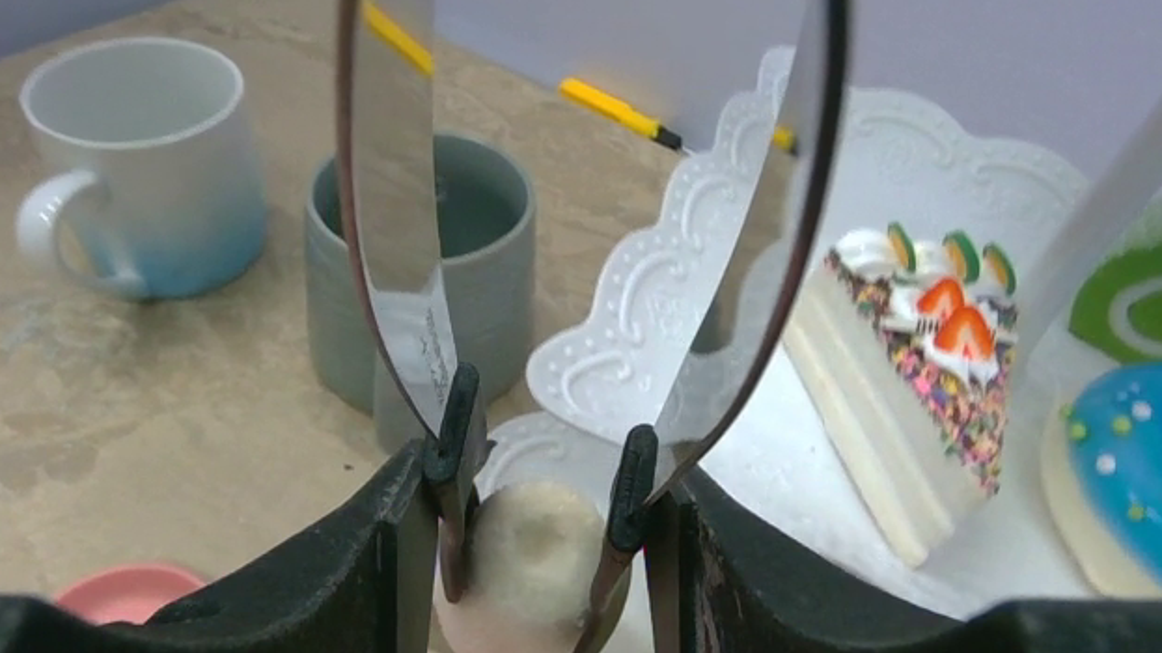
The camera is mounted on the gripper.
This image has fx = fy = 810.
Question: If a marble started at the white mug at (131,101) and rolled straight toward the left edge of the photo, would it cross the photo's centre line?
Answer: no

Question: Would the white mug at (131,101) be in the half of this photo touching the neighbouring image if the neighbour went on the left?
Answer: yes

